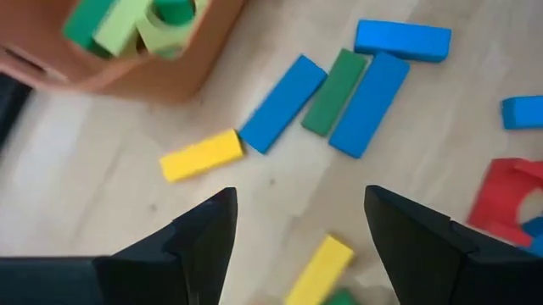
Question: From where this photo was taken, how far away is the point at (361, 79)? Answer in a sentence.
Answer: The range from the camera to the point at (361, 79) is 23.8 centimeters.

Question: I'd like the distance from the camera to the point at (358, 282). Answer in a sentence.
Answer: Measured from the camera, the point at (358, 282) is 24.0 centimeters away.

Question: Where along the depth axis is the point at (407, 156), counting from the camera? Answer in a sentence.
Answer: The depth at the point at (407, 156) is 24.0 centimeters.

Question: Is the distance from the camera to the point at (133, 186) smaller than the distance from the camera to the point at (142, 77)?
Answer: no

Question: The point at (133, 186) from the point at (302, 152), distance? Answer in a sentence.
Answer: In the real scene, the point at (133, 186) and the point at (302, 152) are separated by 16.7 centimeters, point to point.

